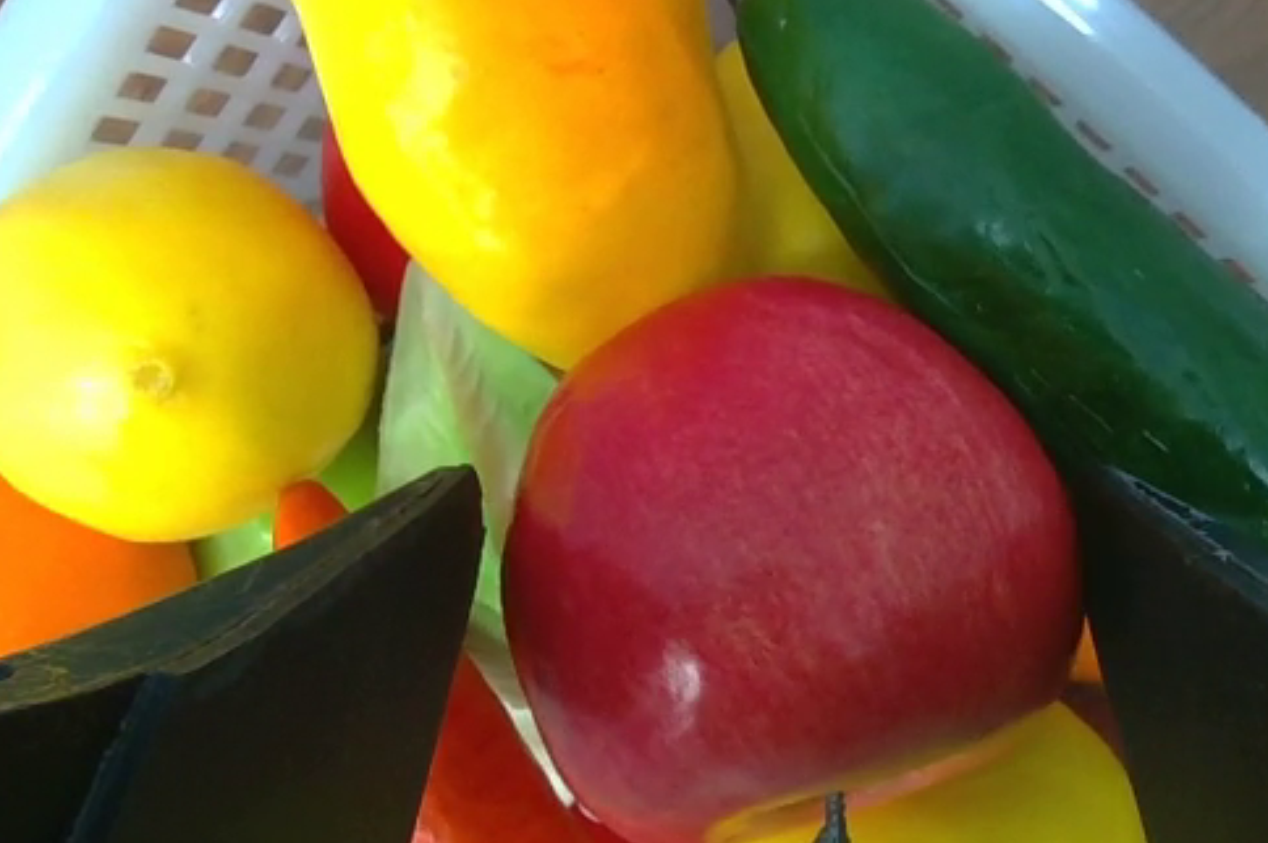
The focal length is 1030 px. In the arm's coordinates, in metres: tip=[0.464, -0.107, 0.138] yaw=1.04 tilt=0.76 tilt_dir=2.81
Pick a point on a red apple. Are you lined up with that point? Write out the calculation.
Red apple: at (789, 574)
Where the gripper would land if it went straight down: (773, 485)
Gap right in the image ≈ 0.011 m
Gap up in the image ≈ 0.002 m
Image right, in the arm's axes = (cos(yaw), sin(yaw)) = (cos(1.04), sin(1.04)) = (0.506, 0.862)
Image up, in the arm's axes = (-sin(yaw), cos(yaw)) = (-0.862, 0.506)
Move = gap right * image right + gap up * image up = 0.011 * (0.506, 0.862) + 0.002 * (-0.862, 0.506) = (0.004, 0.010) m
New position = tip + move = (0.464, -0.107) + (0.004, 0.010) = (0.468, -0.097) m
Length of the move = sqrt(0.004^2 + 0.010^2) = 0.011 m
Lined up (within 0.02 m)? 0.011 < 0.02, so yes
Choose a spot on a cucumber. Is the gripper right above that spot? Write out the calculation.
Cucumber: at (1143, 359)
Where the gripper would land if it went straight down: (773, 485)
Gap right in the image ≈ 0.051 m
Gap up in the image ≈ 0.020 m
Image right, in the arm's axes = (cos(yaw), sin(yaw)) = (cos(1.04), sin(1.04)) = (0.506, 0.862)
Image up, in the arm's axes = (-sin(yaw), cos(yaw)) = (-0.862, 0.506)
Move = gap right * image right + gap up * image up = 0.051 * (0.506, 0.862) + 0.020 * (-0.862, 0.506) = (0.009, 0.054) m
New position = tip + move = (0.464, -0.107) + (0.009, 0.054) = (0.473, -0.053) m
Length of the move = sqrt(0.009^2 + 0.054^2) = 0.055 m
Lined up (within 0.02 m)? 0.055 >= 0.02, so no
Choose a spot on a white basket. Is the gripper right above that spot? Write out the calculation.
White basket: at (148, 30)
Where the gripper would land if it went straight down: (773, 485)
Gap right in the image ≈ -0.114 m
Gap up in the image ≈ 0.071 m
Image right, in the arm's axes = (cos(yaw), sin(yaw)) = (cos(1.04), sin(1.04)) = (0.506, 0.862)
Image up, in the arm's axes = (-sin(yaw), cos(yaw)) = (-0.862, 0.506)
Move = gap right * image right + gap up * image up = -0.114 * (0.506, 0.862) + 0.071 * (-0.862, 0.506) = (-0.119, -0.062) m
New position = tip + move = (0.464, -0.107) + (-0.119, -0.062) = (0.345, -0.169) m
Length of the move = sqrt((-0.119)^2 + (-0.062)^2) = 0.134 m
Lined up (within 0.02 m)? 0.134 >= 0.02, so no
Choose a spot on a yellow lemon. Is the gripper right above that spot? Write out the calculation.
Yellow lemon: at (153, 352)
Where the gripper would land if it went straight down: (773, 485)
Gap right in the image ≈ -0.086 m
Gap up in the image ≈ 0.019 m
Image right, in the arm's axes = (cos(yaw), sin(yaw)) = (cos(1.04), sin(1.04)) = (0.506, 0.862)
Image up, in the arm's axes = (-sin(yaw), cos(yaw)) = (-0.862, 0.506)
Move = gap right * image right + gap up * image up = -0.086 * (0.506, 0.862) + 0.019 * (-0.862, 0.506) = (-0.060, -0.065) m
New position = tip + move = (0.464, -0.107) + (-0.060, -0.065) = (0.404, -0.172) m
Length of the move = sqrt((-0.060)^2 + (-0.065)^2) = 0.088 m
Lined up (within 0.02 m)? 0.088 >= 0.02, so no
